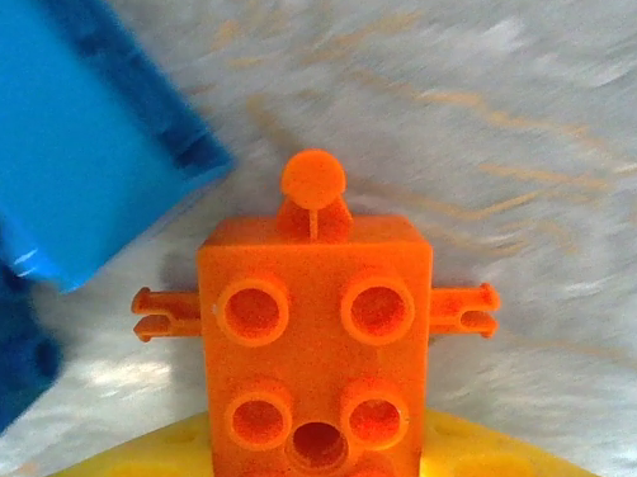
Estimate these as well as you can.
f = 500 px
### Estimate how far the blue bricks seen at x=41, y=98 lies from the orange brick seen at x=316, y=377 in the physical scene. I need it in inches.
1.9

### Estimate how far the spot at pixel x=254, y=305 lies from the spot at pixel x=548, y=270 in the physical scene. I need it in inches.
2.1

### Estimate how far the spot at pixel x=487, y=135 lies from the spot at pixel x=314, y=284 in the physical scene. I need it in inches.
1.6

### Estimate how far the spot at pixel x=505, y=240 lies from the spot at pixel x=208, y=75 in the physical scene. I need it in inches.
2.3

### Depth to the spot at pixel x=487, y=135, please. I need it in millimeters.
82

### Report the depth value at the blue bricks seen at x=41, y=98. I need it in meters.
0.051

